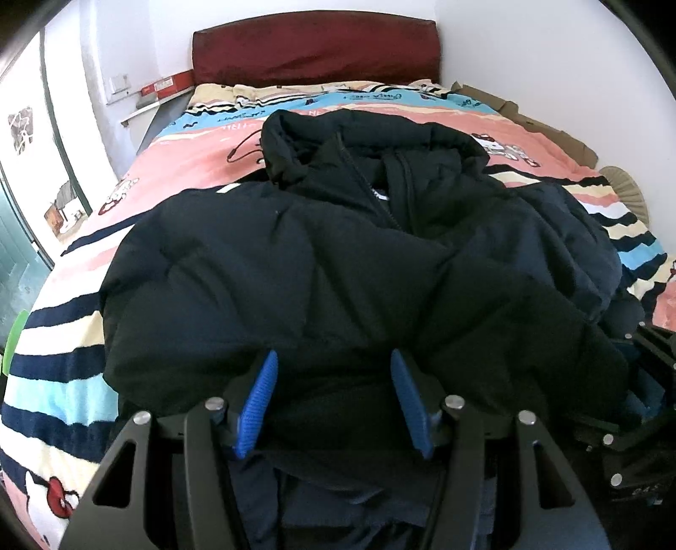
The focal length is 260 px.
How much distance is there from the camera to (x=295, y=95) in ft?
3.090

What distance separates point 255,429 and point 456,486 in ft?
0.215

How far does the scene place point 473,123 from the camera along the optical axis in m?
0.700

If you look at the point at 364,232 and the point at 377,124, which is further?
the point at 377,124

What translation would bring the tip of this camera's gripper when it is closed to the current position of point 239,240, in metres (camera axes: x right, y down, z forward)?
(-0.053, -0.060, 0.008)

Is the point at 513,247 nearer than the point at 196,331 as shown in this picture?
No

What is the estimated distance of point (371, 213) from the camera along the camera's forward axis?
0.240 meters

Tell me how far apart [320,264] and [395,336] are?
0.050 m

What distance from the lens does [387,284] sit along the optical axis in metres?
0.120

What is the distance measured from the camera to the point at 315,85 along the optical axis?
1.083m

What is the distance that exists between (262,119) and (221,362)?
2.718 ft

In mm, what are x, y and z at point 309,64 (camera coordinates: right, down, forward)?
(-138, -1203, 1027)

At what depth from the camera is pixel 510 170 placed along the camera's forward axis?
0.430 m

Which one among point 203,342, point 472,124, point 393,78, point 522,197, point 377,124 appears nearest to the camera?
point 203,342

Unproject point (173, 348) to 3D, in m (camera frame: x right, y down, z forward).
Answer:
(-0.077, 0.030, 0.104)

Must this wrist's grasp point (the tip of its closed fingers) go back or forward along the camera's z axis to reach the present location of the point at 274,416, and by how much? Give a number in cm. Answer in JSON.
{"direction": "back", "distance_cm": 3.3}

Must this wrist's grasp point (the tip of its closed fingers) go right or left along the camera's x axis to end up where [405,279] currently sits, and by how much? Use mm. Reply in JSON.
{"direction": "right", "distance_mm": 33}

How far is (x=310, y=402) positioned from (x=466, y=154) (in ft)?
1.449

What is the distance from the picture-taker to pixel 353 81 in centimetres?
107.8

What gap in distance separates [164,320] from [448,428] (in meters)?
0.133

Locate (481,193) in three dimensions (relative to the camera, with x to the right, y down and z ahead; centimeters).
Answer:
(17.7, -11.1, 26.4)

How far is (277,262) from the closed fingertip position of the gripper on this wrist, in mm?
55

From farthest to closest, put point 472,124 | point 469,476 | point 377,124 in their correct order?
point 472,124 > point 377,124 > point 469,476

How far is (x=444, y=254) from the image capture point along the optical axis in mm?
121

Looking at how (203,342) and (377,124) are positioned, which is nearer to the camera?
(203,342)

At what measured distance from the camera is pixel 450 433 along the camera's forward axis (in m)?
0.064

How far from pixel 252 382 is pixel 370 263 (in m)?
0.075
